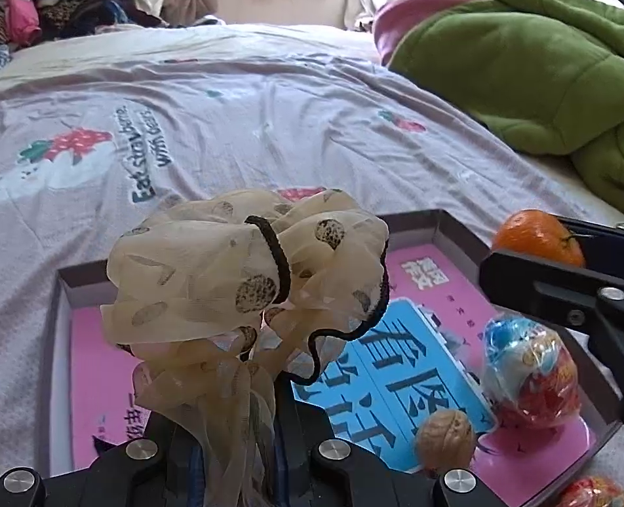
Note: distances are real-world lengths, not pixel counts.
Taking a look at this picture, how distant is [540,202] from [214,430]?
0.48 m

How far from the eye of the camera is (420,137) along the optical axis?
521mm

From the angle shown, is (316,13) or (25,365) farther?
(316,13)

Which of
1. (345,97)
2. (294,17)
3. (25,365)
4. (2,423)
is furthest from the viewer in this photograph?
(294,17)

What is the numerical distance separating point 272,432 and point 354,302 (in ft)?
0.12

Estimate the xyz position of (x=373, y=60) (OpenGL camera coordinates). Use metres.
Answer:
(0.164, 0.463, -0.897)

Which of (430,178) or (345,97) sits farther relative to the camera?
(345,97)

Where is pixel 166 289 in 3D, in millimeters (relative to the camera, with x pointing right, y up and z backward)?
(-27, -7, -71)

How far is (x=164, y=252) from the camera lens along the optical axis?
7.3 centimetres

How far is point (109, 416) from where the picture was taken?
0.18 metres

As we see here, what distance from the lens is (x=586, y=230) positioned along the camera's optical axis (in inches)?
5.37

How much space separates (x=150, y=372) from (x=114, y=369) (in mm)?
152

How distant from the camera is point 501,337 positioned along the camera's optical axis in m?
0.20

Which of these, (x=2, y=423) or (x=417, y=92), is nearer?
(x=2, y=423)

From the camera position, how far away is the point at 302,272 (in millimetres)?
89

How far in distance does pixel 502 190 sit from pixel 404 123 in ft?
0.59

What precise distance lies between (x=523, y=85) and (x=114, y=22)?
65.34 inches

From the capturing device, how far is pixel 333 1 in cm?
251.4

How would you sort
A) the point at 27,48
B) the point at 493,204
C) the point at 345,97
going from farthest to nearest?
the point at 27,48 > the point at 345,97 > the point at 493,204

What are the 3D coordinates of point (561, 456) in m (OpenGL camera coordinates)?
(0.153, -0.114, -0.183)

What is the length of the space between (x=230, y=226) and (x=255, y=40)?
118.4 cm

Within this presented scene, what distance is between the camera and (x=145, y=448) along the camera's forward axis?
2.90 inches

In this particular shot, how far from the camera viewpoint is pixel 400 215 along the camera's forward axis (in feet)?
1.04
